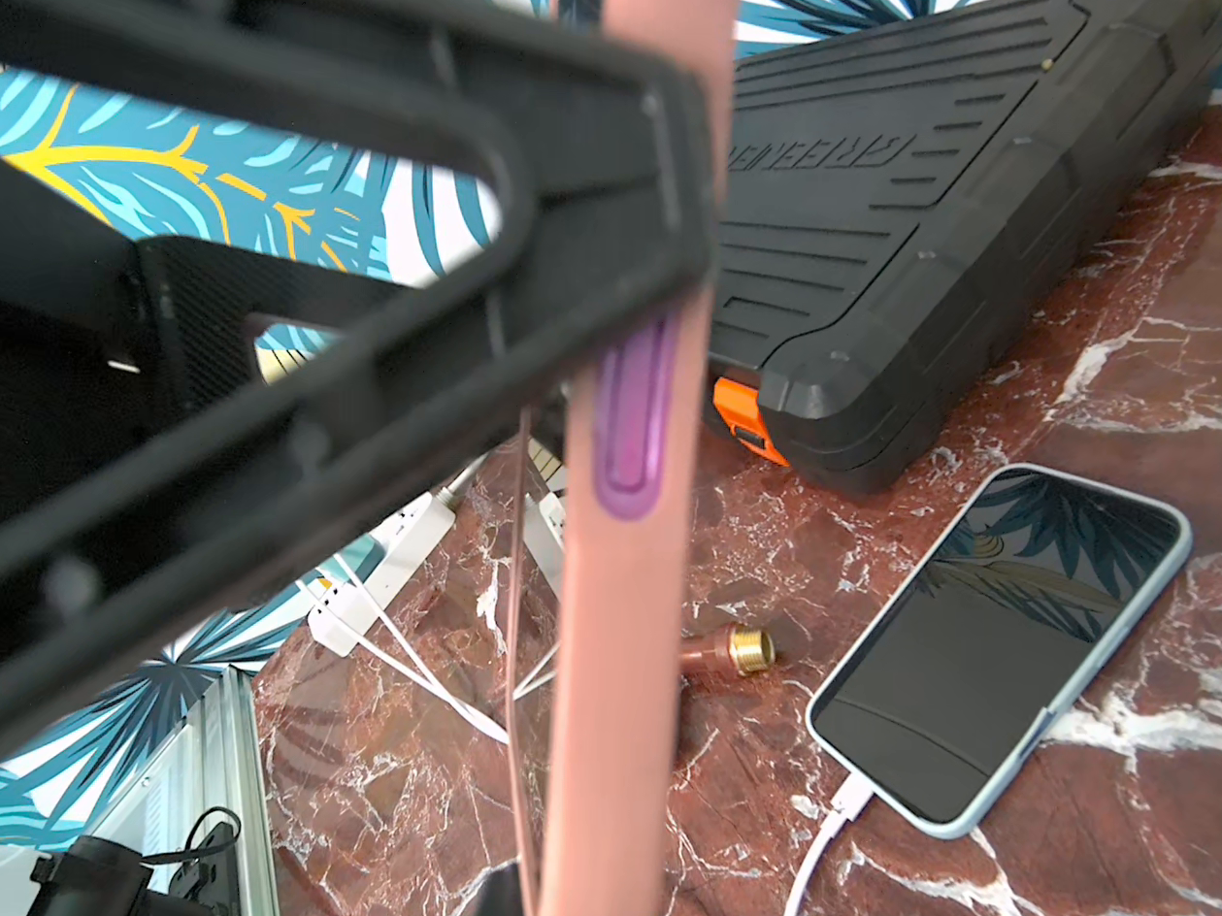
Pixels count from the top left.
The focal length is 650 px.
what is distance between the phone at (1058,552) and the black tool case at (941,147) 202 millimeters
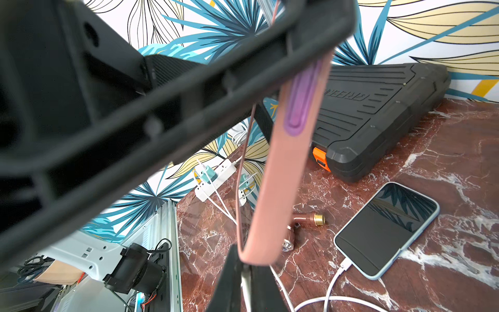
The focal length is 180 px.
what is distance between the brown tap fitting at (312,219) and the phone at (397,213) 131 millimeters
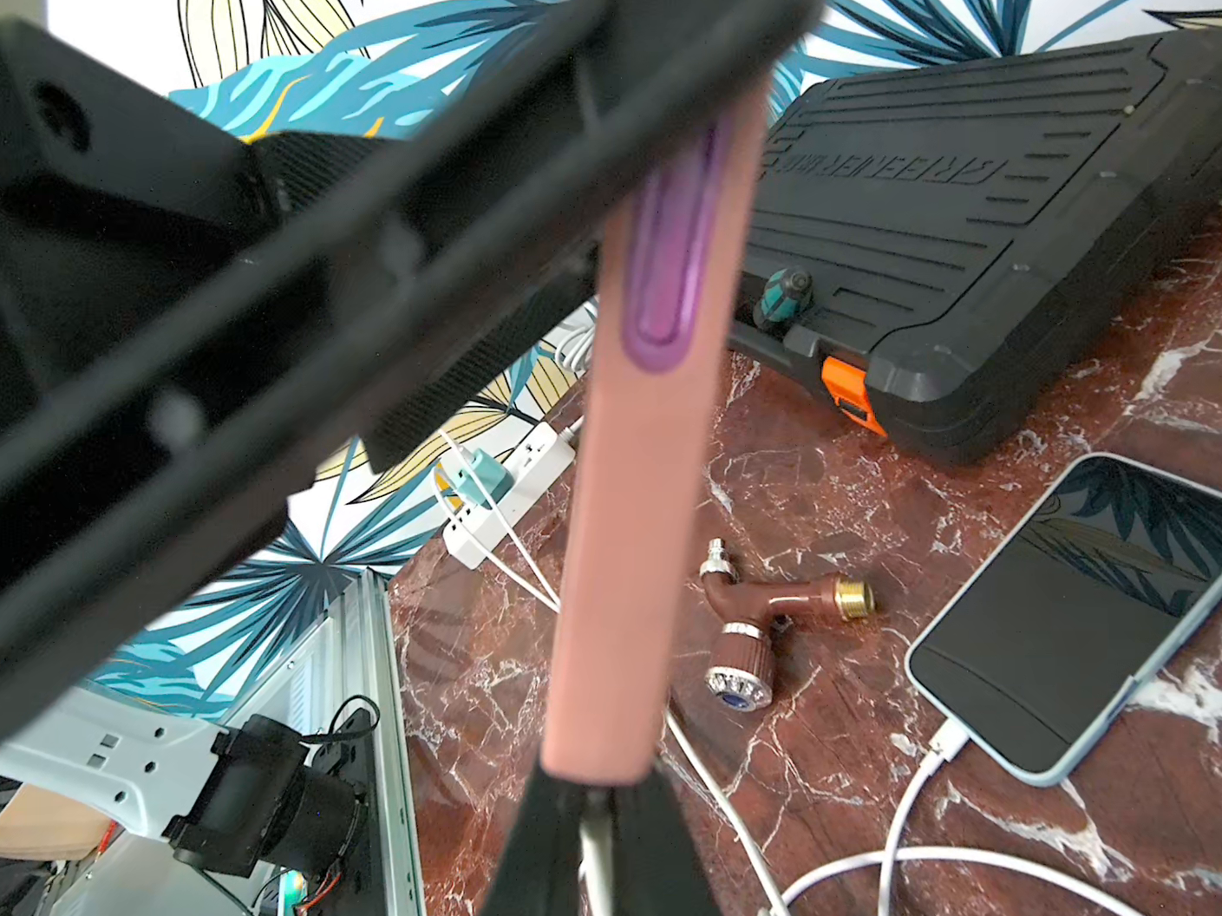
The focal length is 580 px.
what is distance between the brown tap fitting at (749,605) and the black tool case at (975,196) 279 millimeters
